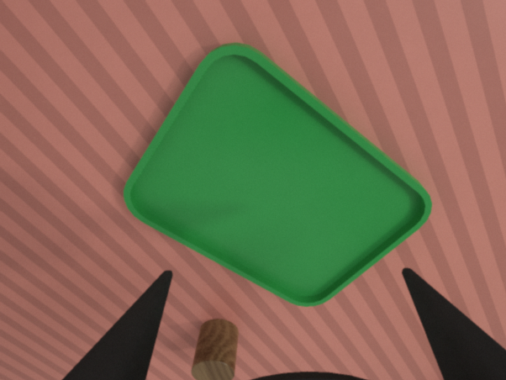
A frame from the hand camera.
How far past the fingertips, in the pointing direction, is the surface at <271, 96>?
[A] 7.6 cm
[B] 12.5 cm
[A] 7.6 cm
How far past the fingertips, in the pointing direction, is the cylinder at <215, 352>?
[A] 4.8 cm
[B] 2.9 cm
[A] 4.8 cm
How far past the fingertips, in the pointing direction, is the tray at <272, 182>?
[A] 4.0 cm
[B] 2.1 cm
[C] 7.6 cm
[C] 7.6 cm
